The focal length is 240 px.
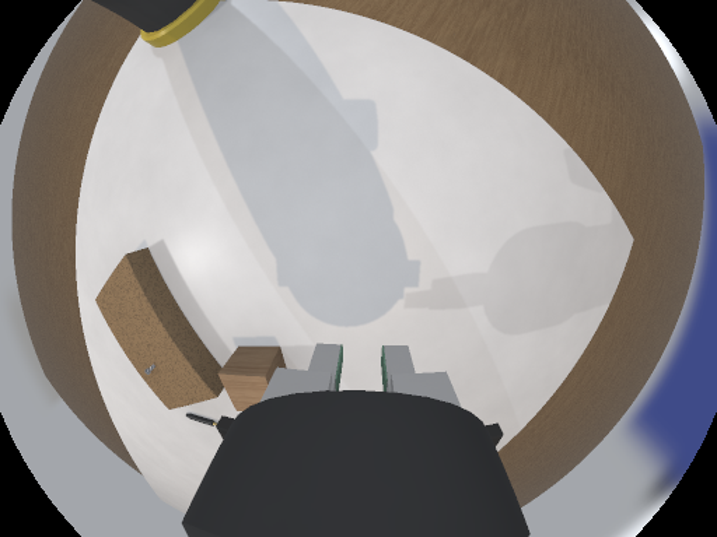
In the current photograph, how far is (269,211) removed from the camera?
14.4 centimetres

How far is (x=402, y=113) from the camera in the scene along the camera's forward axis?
12.9 centimetres

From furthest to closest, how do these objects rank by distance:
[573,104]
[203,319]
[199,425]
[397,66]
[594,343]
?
1. [594,343]
2. [573,104]
3. [199,425]
4. [203,319]
5. [397,66]

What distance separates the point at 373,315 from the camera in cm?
16.3

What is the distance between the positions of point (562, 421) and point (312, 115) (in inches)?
90.68

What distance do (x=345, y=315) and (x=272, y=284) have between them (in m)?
0.054

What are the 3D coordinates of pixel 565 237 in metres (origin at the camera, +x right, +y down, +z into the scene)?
(0.175, -0.027, 0.149)

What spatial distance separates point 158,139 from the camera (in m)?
0.125

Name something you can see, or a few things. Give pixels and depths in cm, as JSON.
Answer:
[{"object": "cube", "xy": [249, 374], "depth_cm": 13.5}, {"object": "plug", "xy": [200, 418], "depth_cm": 19.1}, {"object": "box", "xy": [157, 333], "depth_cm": 13.6}]

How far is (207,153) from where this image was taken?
0.432 ft

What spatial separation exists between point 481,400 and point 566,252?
0.525ft

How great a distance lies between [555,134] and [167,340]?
1.144 ft

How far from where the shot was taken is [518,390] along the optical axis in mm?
190

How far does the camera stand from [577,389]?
102.1 centimetres

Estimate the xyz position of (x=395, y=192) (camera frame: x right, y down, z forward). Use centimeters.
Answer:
(2.3, -4.7, 14.2)

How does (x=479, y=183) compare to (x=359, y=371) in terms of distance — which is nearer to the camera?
(x=479, y=183)

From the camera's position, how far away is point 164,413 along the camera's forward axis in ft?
0.661

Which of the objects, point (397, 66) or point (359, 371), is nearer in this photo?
point (397, 66)
